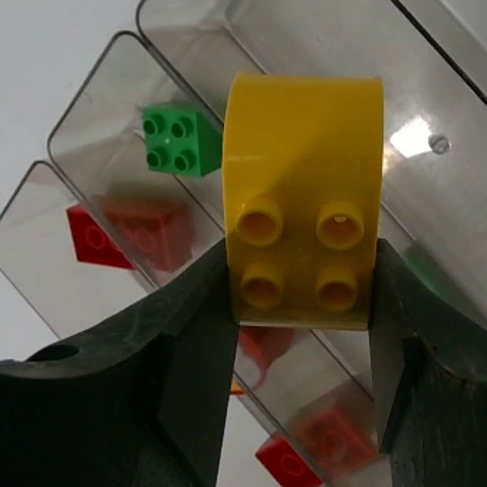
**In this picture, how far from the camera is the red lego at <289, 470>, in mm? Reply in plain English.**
From the lens, the red lego at <289, 470> is about 296 mm away.

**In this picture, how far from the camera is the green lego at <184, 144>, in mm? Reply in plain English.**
From the lens, the green lego at <184, 144> is about 265 mm away.

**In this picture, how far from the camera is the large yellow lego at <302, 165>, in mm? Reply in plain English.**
From the lens, the large yellow lego at <302, 165> is about 114 mm away.

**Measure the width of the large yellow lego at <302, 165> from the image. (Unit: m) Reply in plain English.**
A grasp on the large yellow lego at <302, 165> requires a jaw opening of about 0.032 m.

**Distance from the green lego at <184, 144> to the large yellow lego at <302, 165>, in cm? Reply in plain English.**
The 3D distance between the large yellow lego at <302, 165> and the green lego at <184, 144> comes to 16.3 cm.

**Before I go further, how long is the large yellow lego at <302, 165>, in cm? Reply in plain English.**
Lengthwise, the large yellow lego at <302, 165> comes in at around 5.5 cm.

